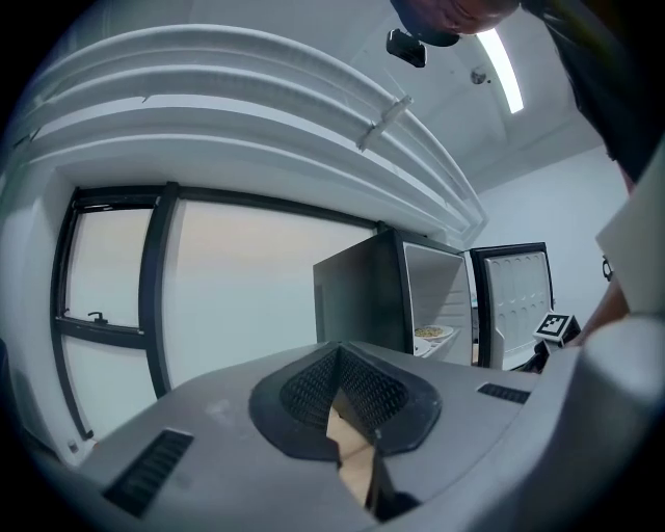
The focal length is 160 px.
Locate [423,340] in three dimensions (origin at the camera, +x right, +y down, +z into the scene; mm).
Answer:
(239, 203, 372)

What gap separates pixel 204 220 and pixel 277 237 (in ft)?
1.555

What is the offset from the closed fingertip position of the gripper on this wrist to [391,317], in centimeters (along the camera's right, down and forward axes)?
(8.3, 3.2, 13.2)

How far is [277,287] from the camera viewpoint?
0.913 meters

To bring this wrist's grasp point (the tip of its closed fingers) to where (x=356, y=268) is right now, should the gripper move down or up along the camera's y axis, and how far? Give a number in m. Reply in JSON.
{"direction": "up", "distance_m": 0.047}

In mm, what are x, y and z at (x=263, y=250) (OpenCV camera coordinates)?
(-443, -91, 917)

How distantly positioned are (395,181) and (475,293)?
3.653 ft

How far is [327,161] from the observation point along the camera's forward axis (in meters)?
0.933

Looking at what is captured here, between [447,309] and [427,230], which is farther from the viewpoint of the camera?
[427,230]

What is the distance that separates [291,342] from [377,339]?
2.544 feet

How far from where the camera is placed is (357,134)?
74.5 centimetres

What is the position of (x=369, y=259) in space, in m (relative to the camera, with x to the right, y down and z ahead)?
(0.065, -0.012, 0.294)

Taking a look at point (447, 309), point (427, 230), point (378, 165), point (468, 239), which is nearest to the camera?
point (447, 309)

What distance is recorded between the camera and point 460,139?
152.4 centimetres

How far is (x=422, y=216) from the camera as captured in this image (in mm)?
1496

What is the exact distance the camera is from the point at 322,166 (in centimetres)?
91.2

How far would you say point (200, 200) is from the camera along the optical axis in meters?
0.754

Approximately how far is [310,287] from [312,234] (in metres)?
0.382

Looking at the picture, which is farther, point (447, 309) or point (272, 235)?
point (272, 235)

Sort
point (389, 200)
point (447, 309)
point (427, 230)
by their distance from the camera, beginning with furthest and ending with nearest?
1. point (427, 230)
2. point (389, 200)
3. point (447, 309)

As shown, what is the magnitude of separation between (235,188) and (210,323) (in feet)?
2.649

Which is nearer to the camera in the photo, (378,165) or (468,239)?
(378,165)

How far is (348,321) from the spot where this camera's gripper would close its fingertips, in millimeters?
243

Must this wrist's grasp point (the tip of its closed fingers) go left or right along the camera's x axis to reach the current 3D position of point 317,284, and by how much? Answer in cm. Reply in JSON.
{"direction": "left", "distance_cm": 6.5}

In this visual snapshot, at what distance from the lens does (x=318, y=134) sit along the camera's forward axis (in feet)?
2.492

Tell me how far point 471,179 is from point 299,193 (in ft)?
10.391

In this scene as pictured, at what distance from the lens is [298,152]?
2.728 feet
